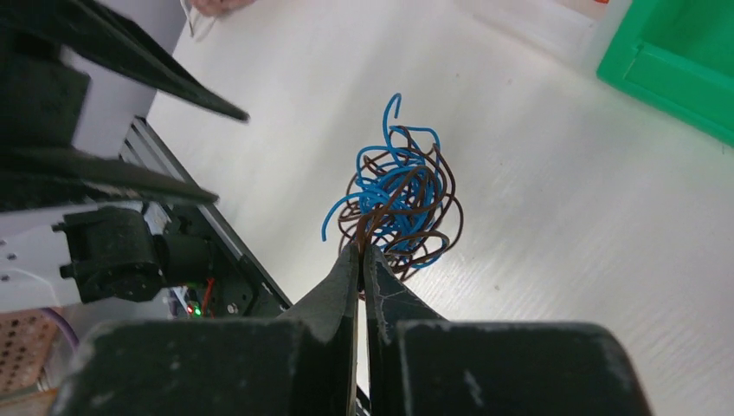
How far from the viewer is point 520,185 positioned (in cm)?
27.2

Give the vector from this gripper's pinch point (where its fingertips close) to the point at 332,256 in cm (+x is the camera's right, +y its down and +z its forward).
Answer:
(-3.0, 2.9, 21.3)

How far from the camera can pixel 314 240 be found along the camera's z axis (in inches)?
14.82

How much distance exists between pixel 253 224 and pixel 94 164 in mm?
258

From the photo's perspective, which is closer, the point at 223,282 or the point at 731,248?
the point at 731,248

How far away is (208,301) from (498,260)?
0.341 metres

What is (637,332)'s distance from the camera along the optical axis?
0.748ft

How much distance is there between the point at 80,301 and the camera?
0.341 m

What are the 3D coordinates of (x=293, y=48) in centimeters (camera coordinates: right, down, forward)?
(-7.9, -17.8, 41.5)

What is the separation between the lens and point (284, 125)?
414 millimetres

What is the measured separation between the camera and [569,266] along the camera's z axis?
9.89 inches

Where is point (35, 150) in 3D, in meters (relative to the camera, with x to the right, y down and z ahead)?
(-0.146, -0.026, 0.164)

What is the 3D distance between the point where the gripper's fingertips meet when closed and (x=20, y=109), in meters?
0.154

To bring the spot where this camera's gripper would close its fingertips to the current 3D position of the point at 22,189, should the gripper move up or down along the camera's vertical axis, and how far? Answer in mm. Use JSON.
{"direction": "up", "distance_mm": 24}

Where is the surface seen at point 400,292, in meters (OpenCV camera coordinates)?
(0.009, 0.021, 0.095)

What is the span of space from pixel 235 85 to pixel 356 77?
0.621 feet

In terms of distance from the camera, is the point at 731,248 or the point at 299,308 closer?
the point at 299,308

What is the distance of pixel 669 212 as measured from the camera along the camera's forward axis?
0.224 meters

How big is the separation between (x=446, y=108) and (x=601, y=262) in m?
0.161

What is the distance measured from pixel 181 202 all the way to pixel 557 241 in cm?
23.7

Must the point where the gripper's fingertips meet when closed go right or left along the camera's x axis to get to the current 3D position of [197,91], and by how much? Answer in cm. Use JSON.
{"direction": "left", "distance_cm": 7.5}

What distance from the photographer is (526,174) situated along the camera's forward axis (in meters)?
0.271

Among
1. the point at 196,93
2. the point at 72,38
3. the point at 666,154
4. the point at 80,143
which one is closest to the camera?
the point at 72,38

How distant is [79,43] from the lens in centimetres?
13.6

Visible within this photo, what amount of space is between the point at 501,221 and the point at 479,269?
0.040 meters

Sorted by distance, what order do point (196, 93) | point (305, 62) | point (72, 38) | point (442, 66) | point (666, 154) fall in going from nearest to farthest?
point (72, 38), point (196, 93), point (666, 154), point (442, 66), point (305, 62)

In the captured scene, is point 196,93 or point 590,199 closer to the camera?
point 196,93
